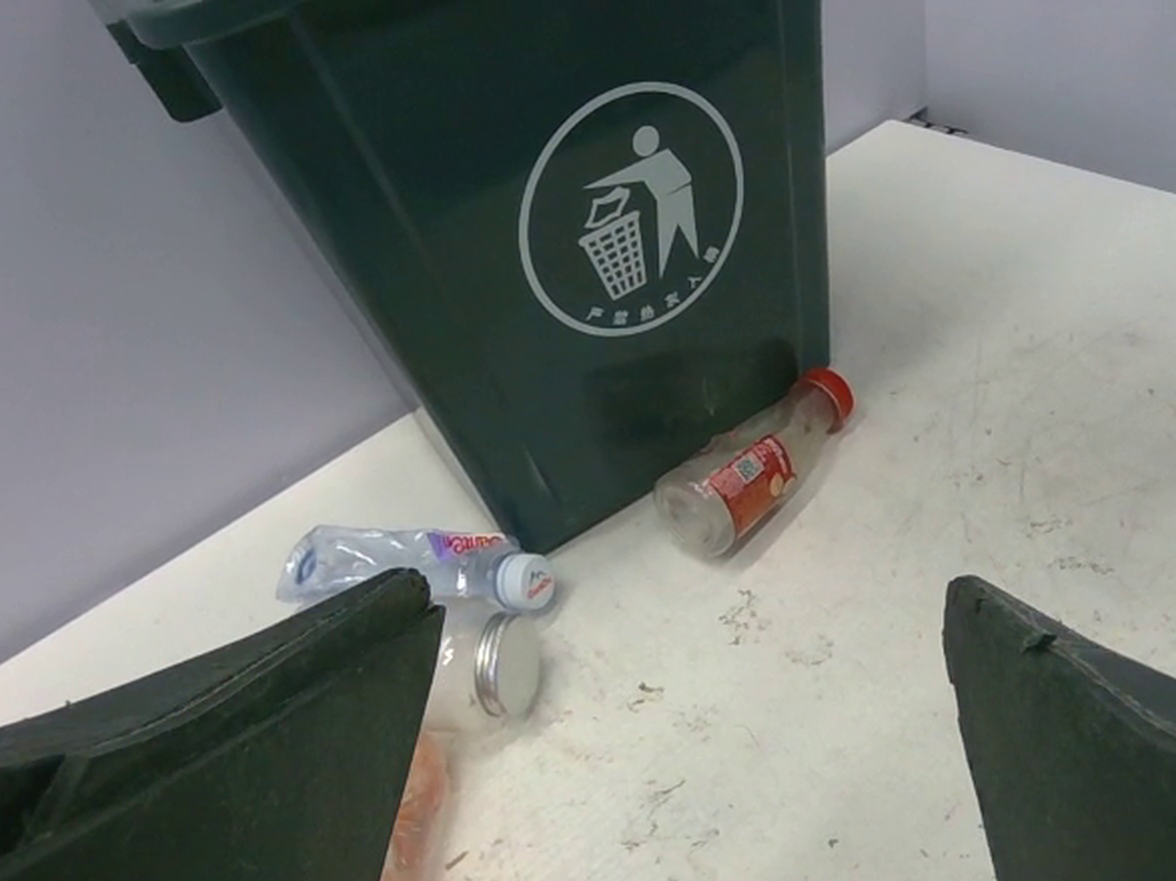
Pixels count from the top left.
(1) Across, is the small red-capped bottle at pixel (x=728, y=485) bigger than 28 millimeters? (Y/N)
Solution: Y.
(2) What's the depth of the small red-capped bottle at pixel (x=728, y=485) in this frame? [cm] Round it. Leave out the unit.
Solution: 49
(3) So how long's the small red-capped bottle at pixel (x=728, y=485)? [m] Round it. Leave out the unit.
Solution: 0.15
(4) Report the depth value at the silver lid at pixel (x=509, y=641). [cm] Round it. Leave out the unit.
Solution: 45
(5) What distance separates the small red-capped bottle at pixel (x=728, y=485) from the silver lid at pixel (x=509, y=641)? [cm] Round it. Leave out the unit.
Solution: 14
